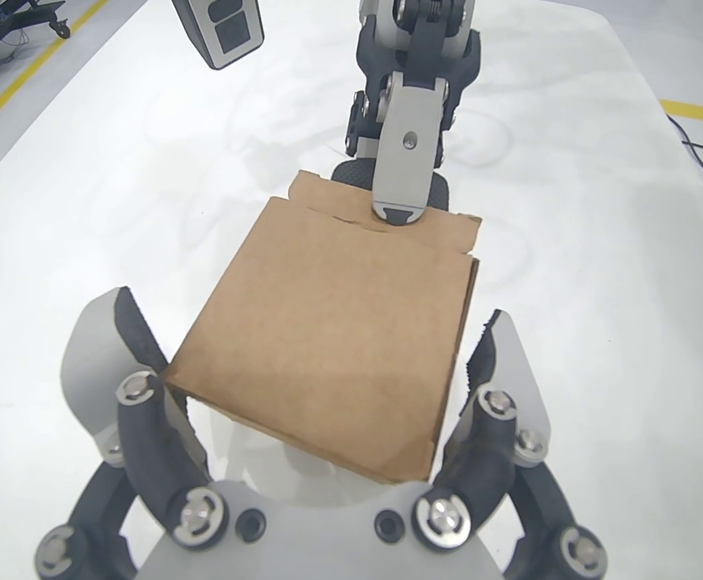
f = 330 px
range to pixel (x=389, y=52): 12.4 centimetres
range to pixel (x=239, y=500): 5.9 centimetres
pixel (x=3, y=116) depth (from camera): 129.4 centimetres
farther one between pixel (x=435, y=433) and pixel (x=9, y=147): Pixel (x=9, y=147)
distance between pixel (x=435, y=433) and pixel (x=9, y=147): 194.8 centimetres
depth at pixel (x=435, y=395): 9.7 centimetres
